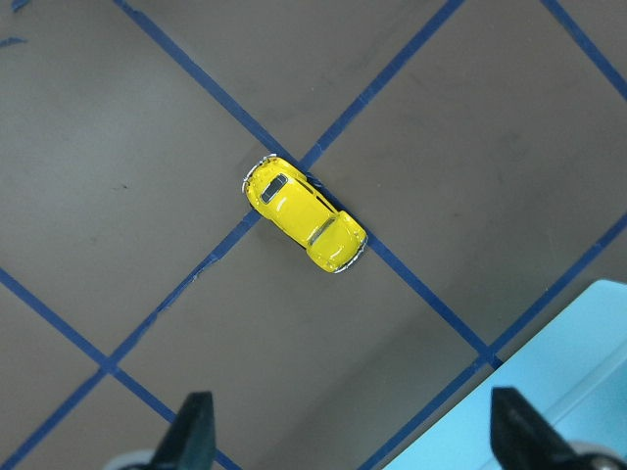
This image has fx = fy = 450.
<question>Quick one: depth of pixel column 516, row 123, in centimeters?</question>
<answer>38.1cm</answer>
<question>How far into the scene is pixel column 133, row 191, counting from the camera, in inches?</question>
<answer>14.9in</answer>
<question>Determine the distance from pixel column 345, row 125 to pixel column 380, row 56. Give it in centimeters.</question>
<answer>6.2cm</answer>
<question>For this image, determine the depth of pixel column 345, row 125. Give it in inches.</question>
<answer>14.9in</answer>
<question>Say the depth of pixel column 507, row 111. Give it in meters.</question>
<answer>0.379m</answer>
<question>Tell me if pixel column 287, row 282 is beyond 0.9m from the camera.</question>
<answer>no</answer>
